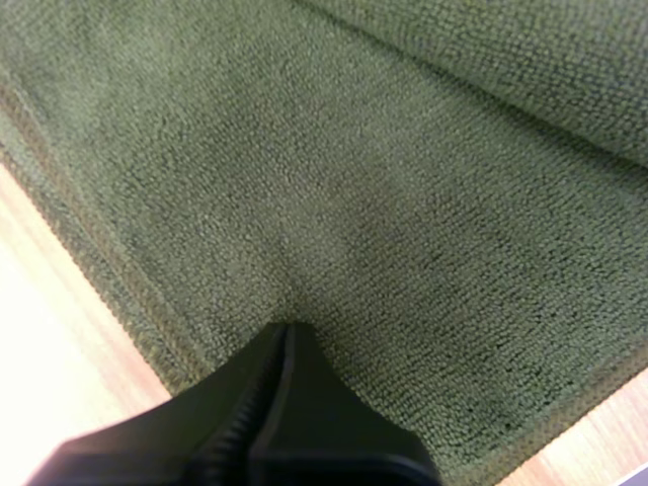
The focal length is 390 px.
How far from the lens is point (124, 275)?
170 mm

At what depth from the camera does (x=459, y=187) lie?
0.539 feet

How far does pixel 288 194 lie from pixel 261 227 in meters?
0.018

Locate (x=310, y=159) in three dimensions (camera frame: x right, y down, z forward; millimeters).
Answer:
(-9, -34, 168)

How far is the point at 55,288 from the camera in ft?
0.427

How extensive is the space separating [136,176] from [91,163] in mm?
21

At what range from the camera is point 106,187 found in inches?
6.77

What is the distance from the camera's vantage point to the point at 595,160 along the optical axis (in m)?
0.162

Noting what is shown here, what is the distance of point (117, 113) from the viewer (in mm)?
173

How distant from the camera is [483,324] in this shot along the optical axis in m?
0.161

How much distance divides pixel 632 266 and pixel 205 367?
179 mm

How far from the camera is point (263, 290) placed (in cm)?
16.7

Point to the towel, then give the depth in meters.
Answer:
(385,203), 0.166 meters

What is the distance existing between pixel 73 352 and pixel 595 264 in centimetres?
19.9

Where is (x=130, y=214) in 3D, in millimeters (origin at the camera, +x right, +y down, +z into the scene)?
(-88, -11, 171)
